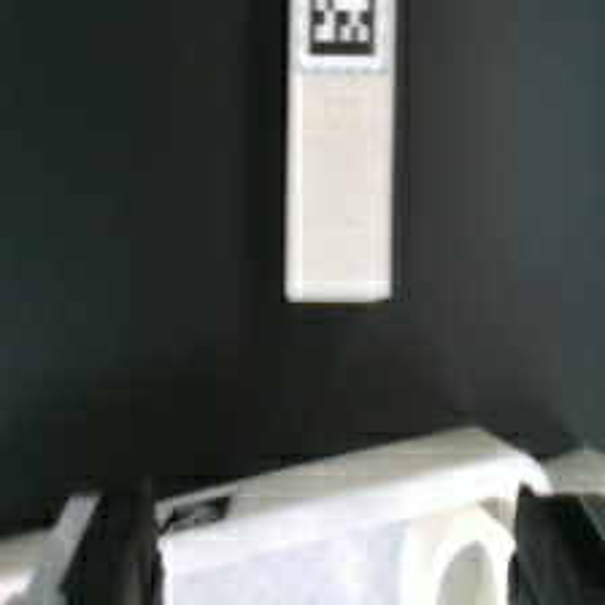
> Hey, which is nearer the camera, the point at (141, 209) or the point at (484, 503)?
point at (484, 503)
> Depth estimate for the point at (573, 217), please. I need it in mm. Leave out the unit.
158
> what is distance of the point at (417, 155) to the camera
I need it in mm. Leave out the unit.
156
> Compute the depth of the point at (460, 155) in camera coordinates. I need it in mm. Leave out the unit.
157
